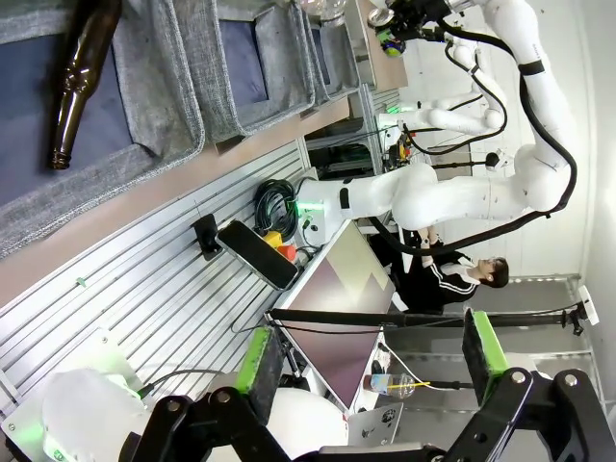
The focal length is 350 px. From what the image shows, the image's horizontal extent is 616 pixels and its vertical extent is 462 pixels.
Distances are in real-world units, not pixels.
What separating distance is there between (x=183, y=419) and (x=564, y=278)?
4.167 metres

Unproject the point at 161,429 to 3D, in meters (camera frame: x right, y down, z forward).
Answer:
(-0.041, 0.054, 0.080)

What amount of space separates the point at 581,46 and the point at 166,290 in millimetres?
3630

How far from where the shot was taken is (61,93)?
0.248 meters

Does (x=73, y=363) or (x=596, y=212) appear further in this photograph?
(x=596, y=212)

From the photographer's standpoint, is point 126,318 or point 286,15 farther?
point 286,15

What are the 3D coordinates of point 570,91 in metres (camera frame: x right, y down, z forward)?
(2.413, -1.332, 2.362)

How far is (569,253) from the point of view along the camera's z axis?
299.1 centimetres

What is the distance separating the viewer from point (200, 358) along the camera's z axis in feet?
2.108

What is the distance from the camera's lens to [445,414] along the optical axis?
249.4cm

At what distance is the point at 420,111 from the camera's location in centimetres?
179.7

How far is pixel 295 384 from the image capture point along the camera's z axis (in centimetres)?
79.1

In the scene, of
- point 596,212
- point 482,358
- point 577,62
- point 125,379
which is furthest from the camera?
point 596,212

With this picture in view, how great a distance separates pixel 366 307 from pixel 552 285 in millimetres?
3130

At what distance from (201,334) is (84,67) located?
53.5 centimetres

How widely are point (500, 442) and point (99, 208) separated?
39.3cm

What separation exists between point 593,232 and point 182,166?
3820 mm

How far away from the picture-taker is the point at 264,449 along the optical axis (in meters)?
0.075

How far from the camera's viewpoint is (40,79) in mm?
249

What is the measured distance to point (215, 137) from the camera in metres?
0.446

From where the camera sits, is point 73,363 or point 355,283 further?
point 355,283

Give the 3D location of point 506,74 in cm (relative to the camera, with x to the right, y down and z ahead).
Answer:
(180.3, -147.1, 257.4)

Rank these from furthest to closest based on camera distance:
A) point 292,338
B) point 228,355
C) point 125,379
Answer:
point 292,338
point 228,355
point 125,379
